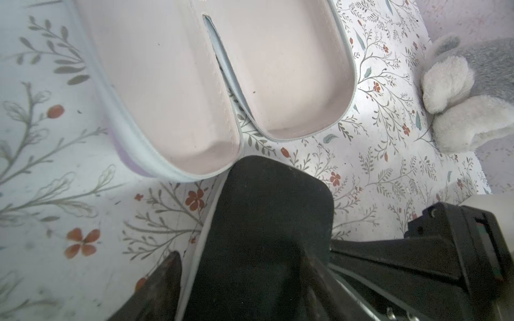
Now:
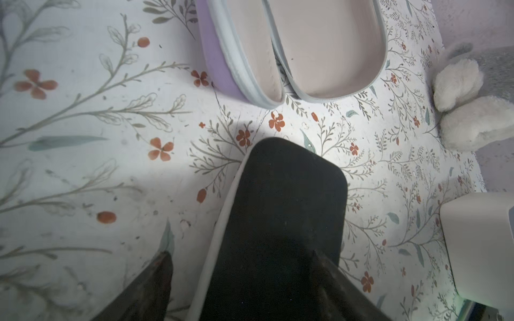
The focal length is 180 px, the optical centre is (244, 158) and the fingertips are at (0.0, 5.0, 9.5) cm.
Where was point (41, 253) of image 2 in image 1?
out of view
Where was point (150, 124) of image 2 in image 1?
[66, 214]
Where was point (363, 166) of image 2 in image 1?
[347, 197]
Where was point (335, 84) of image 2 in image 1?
[304, 116]
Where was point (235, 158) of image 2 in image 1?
[185, 228]
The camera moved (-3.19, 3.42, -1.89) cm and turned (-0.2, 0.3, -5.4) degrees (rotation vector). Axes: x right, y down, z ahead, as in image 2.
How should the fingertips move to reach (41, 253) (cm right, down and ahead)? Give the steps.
Same point in image 1: out of view, so can't triangulate
Depth: about 7.6 cm
Right of the camera: about -8.6 cm
Down from the camera: about 3.8 cm
From the fingertips = (right, down, depth) - fingertips = (-8.6, 3.8, 7.6) - (0.0, 5.0, 9.5) = (-8.6, -1.2, -1.9) cm
Between the fingers? no
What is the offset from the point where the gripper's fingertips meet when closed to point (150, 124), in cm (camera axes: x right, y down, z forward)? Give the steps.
Same point in image 1: (66, 214)
Lens distortion: small
Without the rotation = (66, 214) rotated by (0.2, -0.3, 5.4) degrees = (60, 196)
Shift in x = 60 - 150 = -90 px
Pixels from centre = 60 - 244 = -184 px
Depth = (focal length * move right - pixels from centre * move ahead) / shift = (180 * (-3.19) - (-184) * (-1.89)) / (-90) = (-574.2 - 347.76) / (-90) = -921.96 / (-90) = 10.2 cm
Right of the camera = (x - centre x) * depth / focal length = (150 - 244) * 10.2 / 180 = -5.3 cm
Down from the camera = (y - centre y) * depth / focal length = (124 - 158) * 10.2 / 180 = -1.9 cm
From the fingertips = (right, down, depth) - fingertips = (-5.3, -1.9, 10.2) - (0.0, 5.0, 9.5) = (-5.3, -6.9, 0.7) cm
Between the fingers? no
